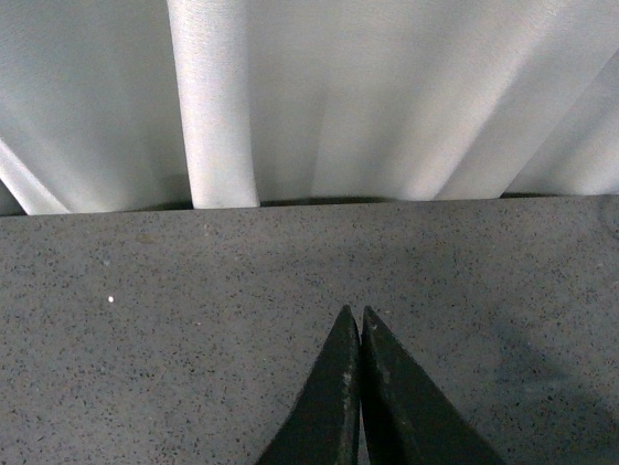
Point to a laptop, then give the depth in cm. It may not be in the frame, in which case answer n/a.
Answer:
n/a
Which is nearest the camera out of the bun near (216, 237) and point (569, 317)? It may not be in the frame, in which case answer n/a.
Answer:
n/a
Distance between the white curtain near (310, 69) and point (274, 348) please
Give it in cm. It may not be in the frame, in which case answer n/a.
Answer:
19 centimeters.
